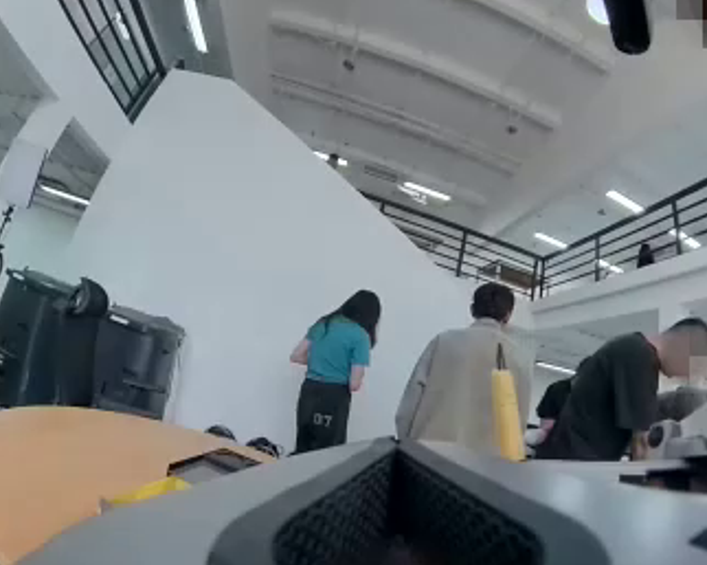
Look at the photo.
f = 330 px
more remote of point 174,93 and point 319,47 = Point 319,47.
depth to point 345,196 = 343 centimetres.
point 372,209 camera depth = 345 centimetres.
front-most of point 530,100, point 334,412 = Point 334,412.
